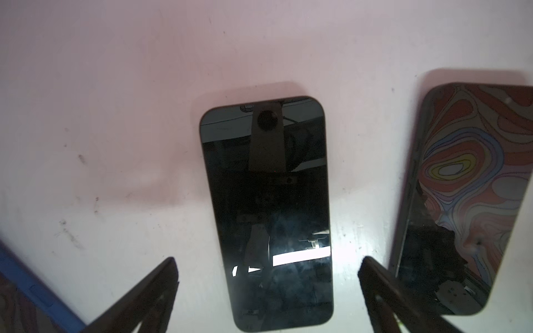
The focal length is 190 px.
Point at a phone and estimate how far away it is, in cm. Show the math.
Position in the image: (263, 140)
Edges: (215, 222), (328, 207)
Size in the image = sqrt((328 - 215)^2 + (222 - 207)^2) = 114 px
Real size: about 7.2 cm
Depth = focal length * real size / size in the image = 190 * 7.2 / 114 = 12.0 cm
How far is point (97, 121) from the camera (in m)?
0.111
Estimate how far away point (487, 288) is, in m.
0.134
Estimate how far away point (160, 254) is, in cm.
12.8
